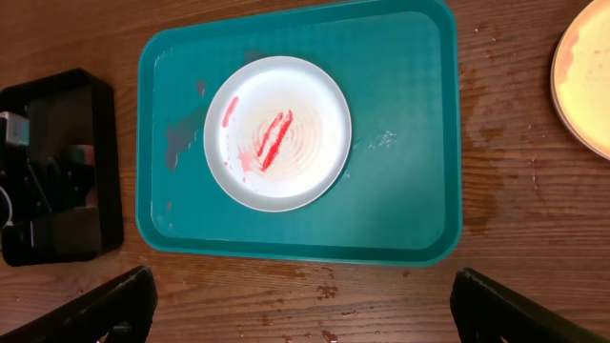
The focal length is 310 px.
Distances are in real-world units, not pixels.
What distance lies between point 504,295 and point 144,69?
0.484m

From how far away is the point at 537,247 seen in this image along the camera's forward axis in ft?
1.021

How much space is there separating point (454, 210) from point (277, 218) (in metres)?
0.200

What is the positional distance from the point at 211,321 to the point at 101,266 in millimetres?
194

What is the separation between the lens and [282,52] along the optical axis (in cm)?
39.3

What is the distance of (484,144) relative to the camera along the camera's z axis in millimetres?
329

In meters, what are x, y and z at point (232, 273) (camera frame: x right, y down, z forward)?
(-0.091, 0.134, 0.400)

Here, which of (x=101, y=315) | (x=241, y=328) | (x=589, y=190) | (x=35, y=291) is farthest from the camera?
(x=35, y=291)

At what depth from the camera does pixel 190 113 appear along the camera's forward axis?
0.425 metres

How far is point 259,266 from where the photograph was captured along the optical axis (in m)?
0.390

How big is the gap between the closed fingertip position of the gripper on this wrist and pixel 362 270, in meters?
0.283

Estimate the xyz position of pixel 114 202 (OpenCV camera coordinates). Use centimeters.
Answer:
(-26.6, 4.6, 43.6)

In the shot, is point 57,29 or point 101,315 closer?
point 101,315

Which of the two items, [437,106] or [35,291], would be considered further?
[35,291]

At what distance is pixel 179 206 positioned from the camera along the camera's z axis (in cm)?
42.3

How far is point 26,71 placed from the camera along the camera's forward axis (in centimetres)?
51.6

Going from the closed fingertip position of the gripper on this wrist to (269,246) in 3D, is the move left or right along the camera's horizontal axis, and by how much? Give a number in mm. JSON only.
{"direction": "left", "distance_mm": 40}

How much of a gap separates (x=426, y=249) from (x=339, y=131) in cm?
16.3

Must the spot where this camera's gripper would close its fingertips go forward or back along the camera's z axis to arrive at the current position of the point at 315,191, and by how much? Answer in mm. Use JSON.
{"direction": "forward", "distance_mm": 273}

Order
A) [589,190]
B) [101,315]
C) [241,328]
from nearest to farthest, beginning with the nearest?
[101,315]
[589,190]
[241,328]

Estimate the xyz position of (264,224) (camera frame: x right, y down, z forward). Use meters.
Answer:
(-0.047, 0.068, 0.388)

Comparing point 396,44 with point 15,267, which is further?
point 15,267

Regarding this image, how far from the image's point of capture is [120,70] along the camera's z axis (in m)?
0.464

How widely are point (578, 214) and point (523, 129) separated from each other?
98mm

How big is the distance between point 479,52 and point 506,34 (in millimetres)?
31

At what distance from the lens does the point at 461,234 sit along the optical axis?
330mm

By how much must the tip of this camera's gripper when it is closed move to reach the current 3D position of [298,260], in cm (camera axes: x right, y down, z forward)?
(-0.4, 7.1, 26.9)
